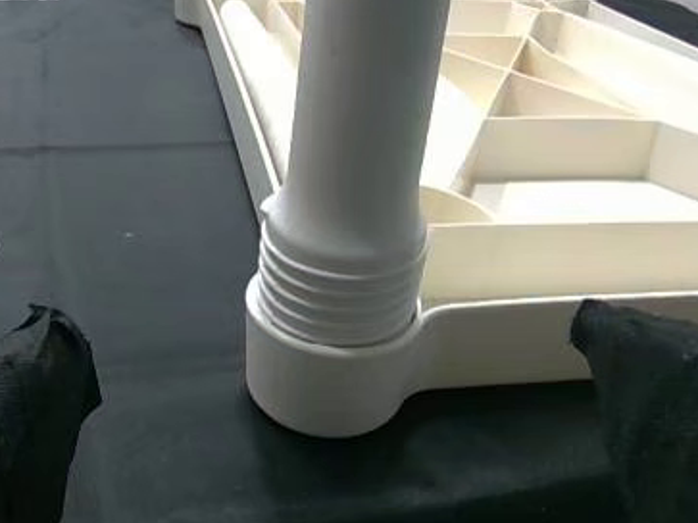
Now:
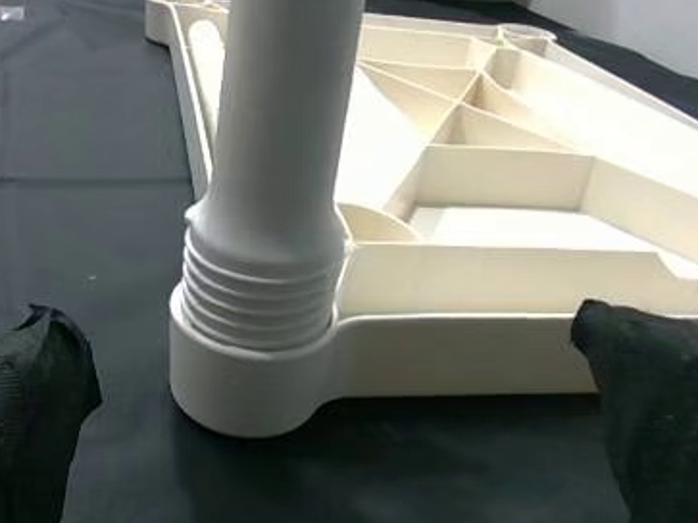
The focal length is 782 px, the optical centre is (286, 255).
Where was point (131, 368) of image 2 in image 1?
[168, 315]
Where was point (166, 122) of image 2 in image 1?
[200, 89]
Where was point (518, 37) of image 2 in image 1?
out of view
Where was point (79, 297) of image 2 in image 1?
[118, 252]
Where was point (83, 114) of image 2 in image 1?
[120, 85]
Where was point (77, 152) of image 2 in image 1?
[115, 120]
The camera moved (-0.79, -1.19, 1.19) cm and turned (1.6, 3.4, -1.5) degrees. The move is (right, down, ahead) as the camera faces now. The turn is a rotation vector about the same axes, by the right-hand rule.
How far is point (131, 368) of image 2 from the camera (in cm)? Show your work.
In image 1: (168, 315)
Lens distortion: small
Without the rotation = (168, 315) rotated by (-1.6, -3.4, 1.5) degrees = (118, 334)
Disparity in y = 334 - 368 = -34 px
Pixels from centre = 334 - 255 = 79 px
Depth = (focal length × move down - pixels from centre × move ahead) / disparity = (782 × (-1.19) - 79 × 1.19) / (-34) = (-930.58 - 94.01) / (-34) = -1024.59 / (-34) = 30.1 cm
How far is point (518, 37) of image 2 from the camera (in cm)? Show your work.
In image 1: out of view, so can't triangulate
Depth ≈ 76.4 cm
